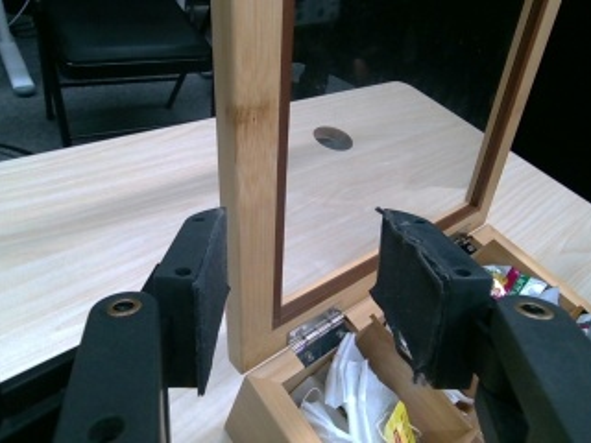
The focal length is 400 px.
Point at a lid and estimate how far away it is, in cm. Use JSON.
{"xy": [329, 155], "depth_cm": 17.1}
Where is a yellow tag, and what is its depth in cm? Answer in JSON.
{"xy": [398, 421], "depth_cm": 19.4}
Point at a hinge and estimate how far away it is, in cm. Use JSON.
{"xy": [316, 336], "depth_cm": 20.6}
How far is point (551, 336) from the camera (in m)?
0.06
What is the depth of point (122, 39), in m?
0.99
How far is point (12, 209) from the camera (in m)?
0.31
